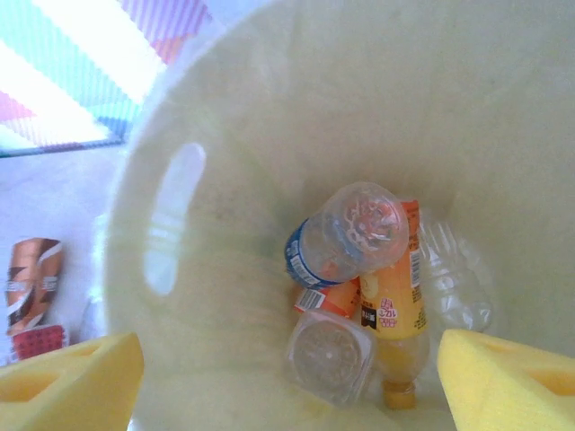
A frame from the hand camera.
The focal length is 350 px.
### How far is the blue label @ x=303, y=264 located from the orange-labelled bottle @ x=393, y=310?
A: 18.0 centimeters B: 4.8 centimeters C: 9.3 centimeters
C: 9.3 centimeters

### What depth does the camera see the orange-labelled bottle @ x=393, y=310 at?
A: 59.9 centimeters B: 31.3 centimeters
B: 31.3 centimeters

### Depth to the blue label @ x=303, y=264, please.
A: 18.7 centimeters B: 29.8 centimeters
B: 29.8 centimeters

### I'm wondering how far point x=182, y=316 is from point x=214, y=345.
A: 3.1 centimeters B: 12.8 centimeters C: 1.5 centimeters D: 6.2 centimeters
A: 3.1 centimeters

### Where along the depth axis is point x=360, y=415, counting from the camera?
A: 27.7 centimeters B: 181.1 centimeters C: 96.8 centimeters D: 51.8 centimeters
A: 27.7 centimeters

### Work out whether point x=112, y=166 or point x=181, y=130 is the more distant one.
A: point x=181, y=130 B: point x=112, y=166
B: point x=112, y=166

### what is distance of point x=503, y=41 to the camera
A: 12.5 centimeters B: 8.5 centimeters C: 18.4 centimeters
C: 18.4 centimeters

